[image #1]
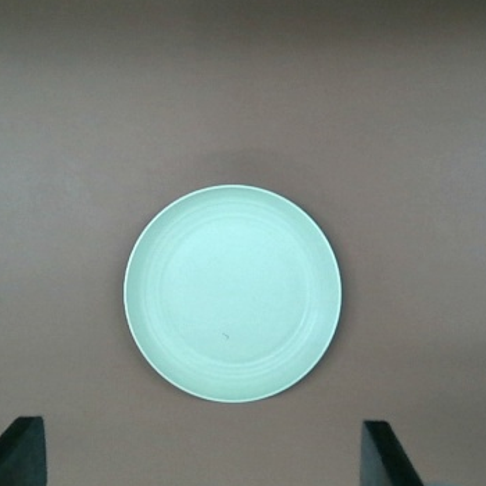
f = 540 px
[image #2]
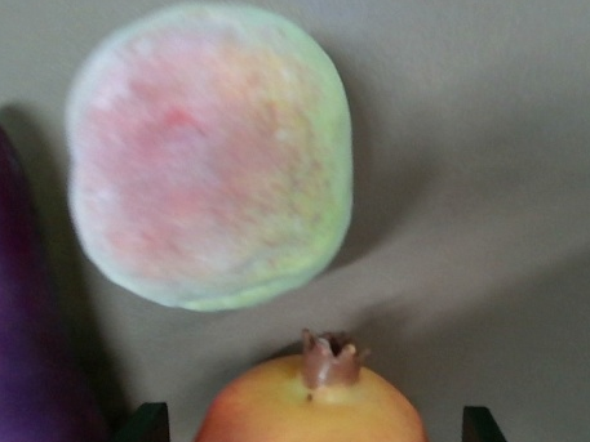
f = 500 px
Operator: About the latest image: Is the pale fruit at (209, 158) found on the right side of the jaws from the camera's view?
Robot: no
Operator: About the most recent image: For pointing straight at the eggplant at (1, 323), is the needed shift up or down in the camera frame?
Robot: Should be up.
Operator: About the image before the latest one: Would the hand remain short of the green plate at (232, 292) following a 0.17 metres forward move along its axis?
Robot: yes
